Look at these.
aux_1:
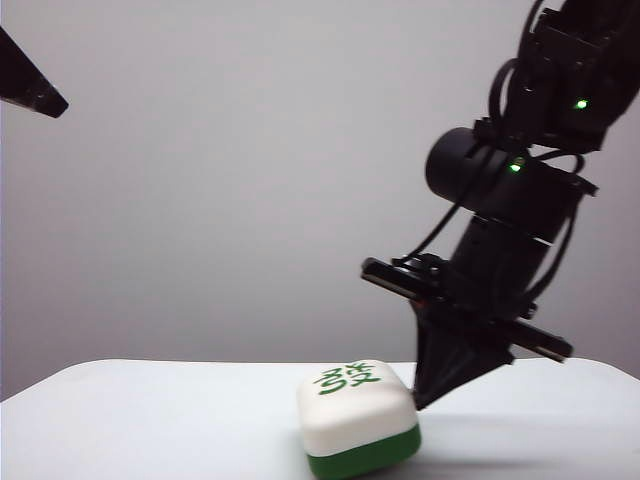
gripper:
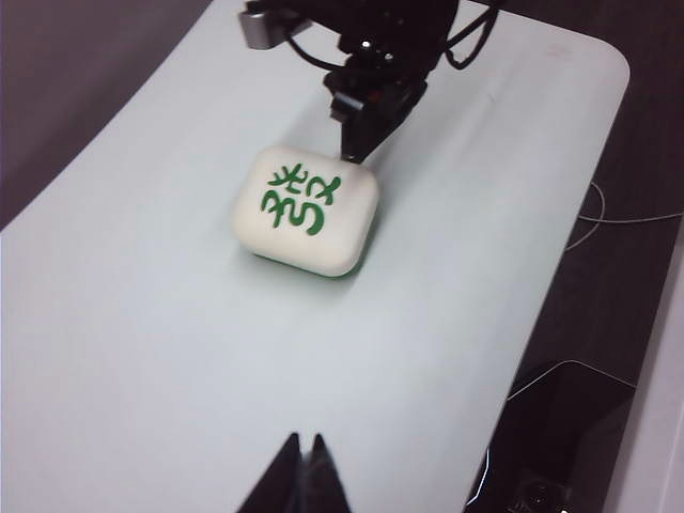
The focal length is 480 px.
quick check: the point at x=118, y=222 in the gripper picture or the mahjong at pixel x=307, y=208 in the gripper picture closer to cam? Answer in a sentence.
That would be the mahjong at pixel x=307, y=208 in the gripper picture.
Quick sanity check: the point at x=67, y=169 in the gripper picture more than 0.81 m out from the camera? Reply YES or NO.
NO
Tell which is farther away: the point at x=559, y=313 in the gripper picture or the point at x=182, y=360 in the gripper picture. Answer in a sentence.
The point at x=559, y=313 in the gripper picture is more distant.
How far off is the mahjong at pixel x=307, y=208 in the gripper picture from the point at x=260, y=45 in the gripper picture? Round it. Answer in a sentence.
I'd say 0.12 m.
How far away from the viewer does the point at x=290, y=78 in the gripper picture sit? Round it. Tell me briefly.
Looks like 0.50 m.
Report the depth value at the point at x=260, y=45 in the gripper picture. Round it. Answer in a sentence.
That's 0.33 m.
